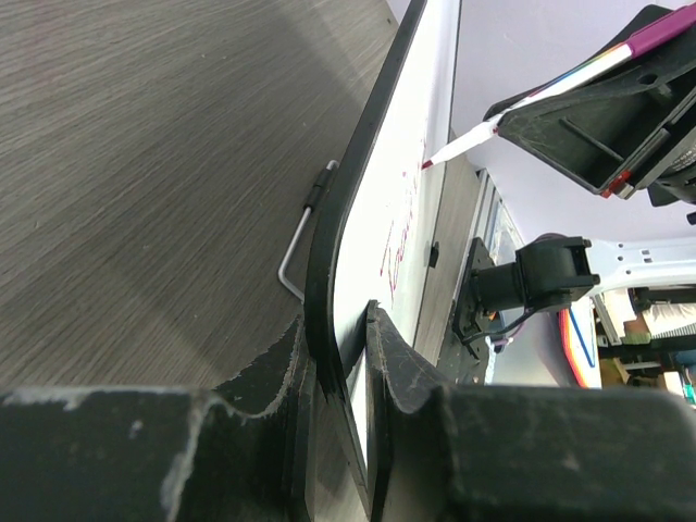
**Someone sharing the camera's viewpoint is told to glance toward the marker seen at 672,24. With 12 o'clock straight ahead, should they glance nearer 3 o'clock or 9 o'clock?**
3 o'clock

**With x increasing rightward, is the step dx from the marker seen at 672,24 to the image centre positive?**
no

